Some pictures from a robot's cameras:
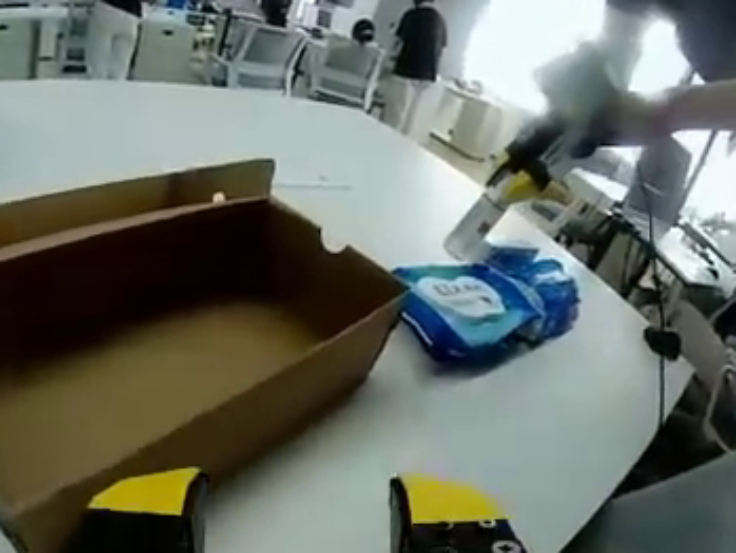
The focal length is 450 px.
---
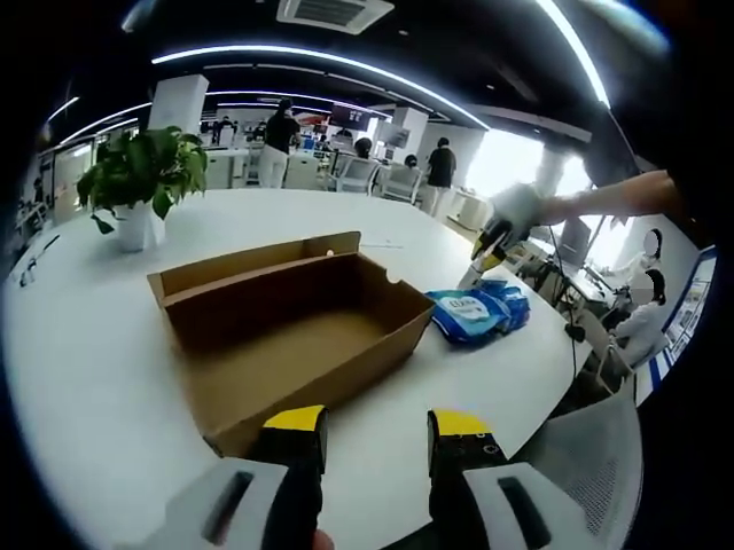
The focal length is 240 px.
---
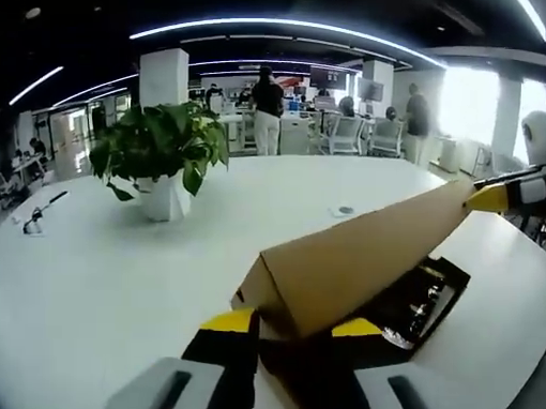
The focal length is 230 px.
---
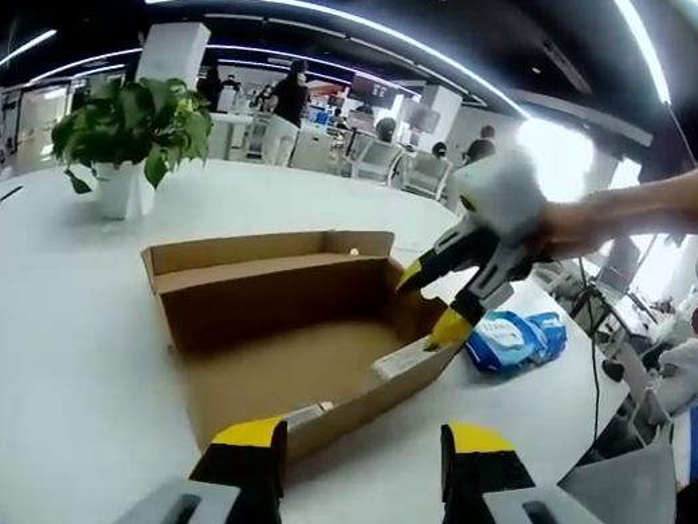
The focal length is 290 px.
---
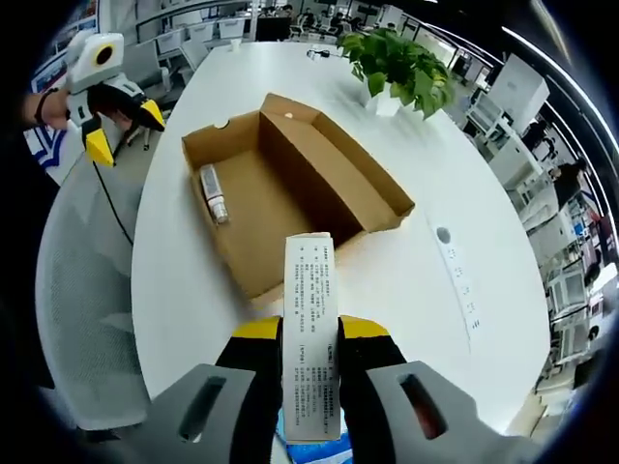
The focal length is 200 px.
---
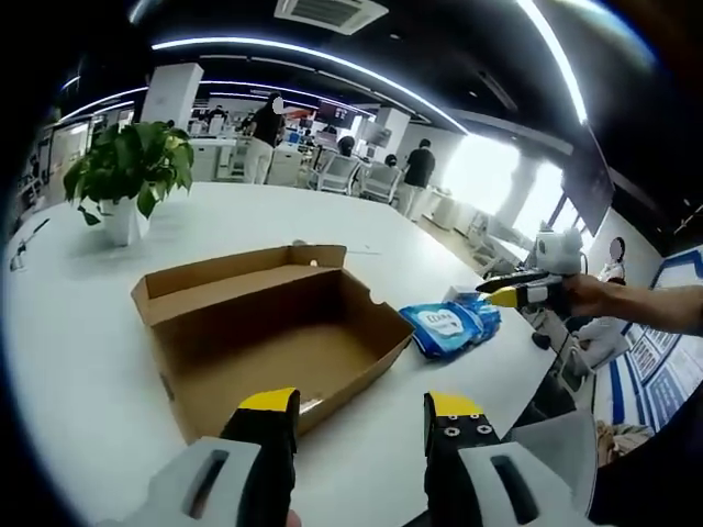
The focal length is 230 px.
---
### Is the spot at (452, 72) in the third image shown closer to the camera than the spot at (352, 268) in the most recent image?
Nope

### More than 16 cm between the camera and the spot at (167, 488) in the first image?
Nope

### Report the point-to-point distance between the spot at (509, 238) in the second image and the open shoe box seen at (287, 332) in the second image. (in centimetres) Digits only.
42.7

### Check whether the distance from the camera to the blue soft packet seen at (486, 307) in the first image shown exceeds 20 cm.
Yep

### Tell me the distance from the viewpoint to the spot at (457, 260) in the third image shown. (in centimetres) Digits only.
37.0

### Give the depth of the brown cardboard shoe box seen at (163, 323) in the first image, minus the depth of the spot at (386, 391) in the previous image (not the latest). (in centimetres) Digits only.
28.2

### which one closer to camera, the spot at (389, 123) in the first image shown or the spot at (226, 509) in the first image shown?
spot at (226, 509) in the first image shown

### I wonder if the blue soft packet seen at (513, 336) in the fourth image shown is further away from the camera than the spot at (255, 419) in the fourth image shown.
Yep

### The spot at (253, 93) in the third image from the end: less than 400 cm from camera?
Nope

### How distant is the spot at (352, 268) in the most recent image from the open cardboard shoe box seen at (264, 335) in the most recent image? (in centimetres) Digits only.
29.3

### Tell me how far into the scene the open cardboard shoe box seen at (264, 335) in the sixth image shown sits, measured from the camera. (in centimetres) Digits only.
31.1

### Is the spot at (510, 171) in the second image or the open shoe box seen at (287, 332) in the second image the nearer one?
open shoe box seen at (287, 332) in the second image

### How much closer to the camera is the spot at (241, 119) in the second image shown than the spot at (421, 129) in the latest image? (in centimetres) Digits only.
116.0

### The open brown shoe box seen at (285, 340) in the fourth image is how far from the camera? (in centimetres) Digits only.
31.7

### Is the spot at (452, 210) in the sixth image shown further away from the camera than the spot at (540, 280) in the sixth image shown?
Yep

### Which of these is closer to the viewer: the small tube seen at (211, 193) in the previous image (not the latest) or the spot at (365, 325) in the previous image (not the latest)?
spot at (365, 325) in the previous image (not the latest)

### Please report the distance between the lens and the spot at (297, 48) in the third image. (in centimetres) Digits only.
479.8

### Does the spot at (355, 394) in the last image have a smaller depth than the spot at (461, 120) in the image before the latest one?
Yep

